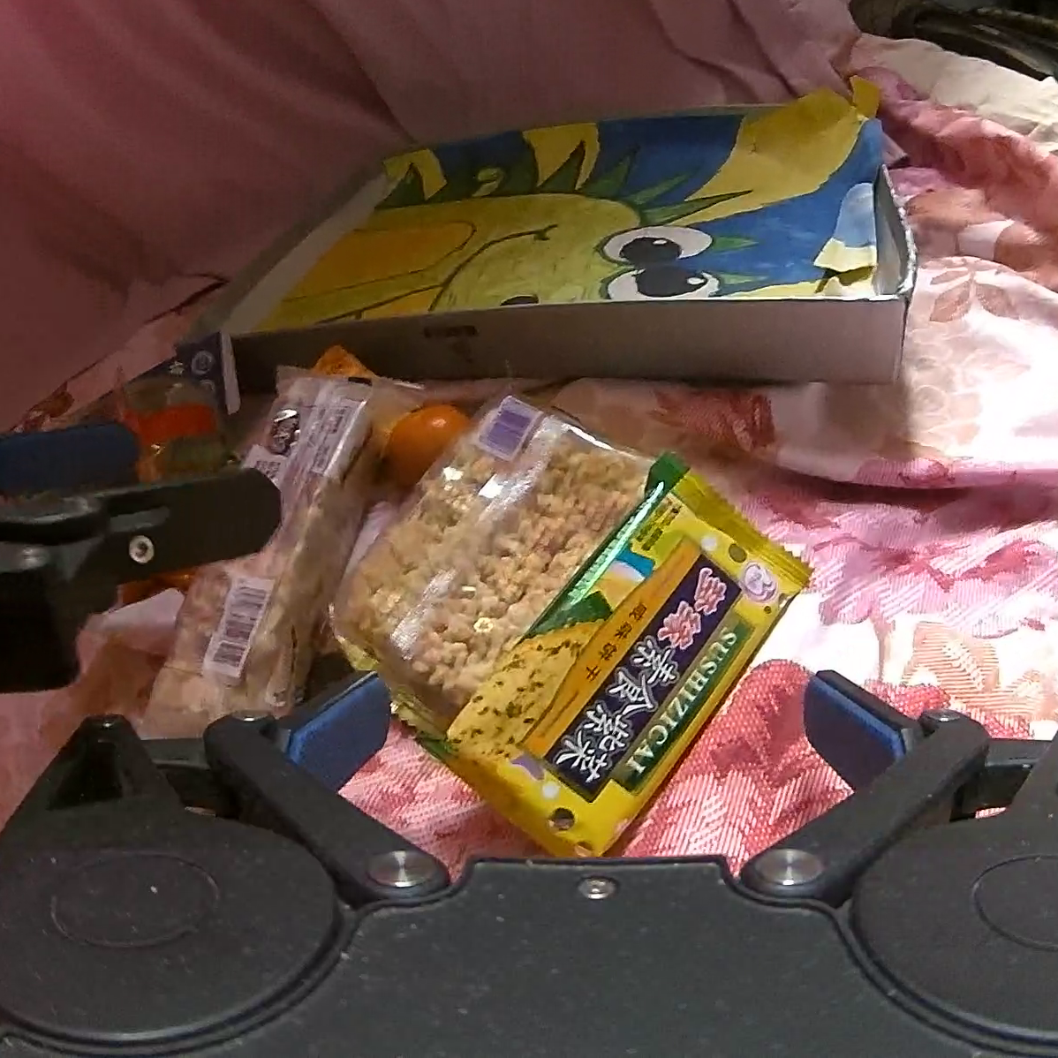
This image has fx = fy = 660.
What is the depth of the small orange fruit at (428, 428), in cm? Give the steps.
Physical size: about 3.3 cm
Endpoints: (388, 470), (452, 405)
Size in pixels = sqrt((452 - 388)^2 + (470 - 405)^2) = 91 px
Depth = focal length * physical size / size in pixels = 660 * 3.3 / 91 = 23.9 cm
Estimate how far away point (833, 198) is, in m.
0.31
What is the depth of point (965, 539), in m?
0.20
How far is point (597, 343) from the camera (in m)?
0.23
